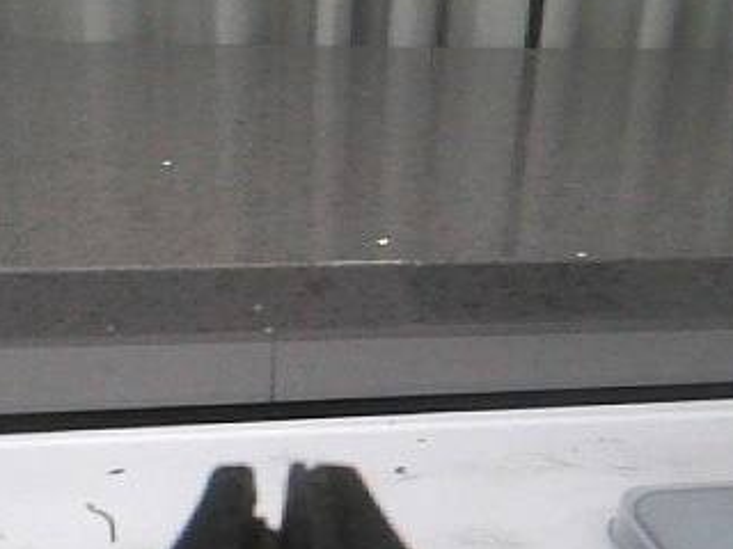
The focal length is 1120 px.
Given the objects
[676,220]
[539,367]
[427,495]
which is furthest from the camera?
[676,220]

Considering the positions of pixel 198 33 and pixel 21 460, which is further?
pixel 198 33

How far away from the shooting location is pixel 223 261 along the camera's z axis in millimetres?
590

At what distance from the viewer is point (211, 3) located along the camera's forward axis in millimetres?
1156

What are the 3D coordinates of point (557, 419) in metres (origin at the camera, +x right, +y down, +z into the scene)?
(0.110, 0.084, 0.655)

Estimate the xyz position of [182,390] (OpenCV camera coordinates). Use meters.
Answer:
(-0.102, 0.064, 0.613)

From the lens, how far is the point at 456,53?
1186mm

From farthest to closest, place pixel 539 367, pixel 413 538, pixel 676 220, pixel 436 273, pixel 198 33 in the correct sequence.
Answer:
pixel 198 33 → pixel 676 220 → pixel 539 367 → pixel 436 273 → pixel 413 538

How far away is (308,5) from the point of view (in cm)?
119.2

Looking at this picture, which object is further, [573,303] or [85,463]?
[573,303]

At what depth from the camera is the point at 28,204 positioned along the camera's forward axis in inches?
25.77

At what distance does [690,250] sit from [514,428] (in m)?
0.143

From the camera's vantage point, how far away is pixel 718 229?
0.693m

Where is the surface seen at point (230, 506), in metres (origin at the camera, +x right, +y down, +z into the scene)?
(-0.014, 0.023, 0.112)

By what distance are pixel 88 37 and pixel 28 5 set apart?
72 millimetres

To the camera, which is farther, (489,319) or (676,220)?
(676,220)

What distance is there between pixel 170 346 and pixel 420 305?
5.44 inches

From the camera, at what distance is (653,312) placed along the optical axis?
65.5cm

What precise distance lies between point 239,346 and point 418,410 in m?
0.117

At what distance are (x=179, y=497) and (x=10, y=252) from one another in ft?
0.521

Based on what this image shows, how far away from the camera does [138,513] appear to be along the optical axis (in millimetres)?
532

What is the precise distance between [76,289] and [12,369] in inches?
2.30

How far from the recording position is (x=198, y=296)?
23.15 inches
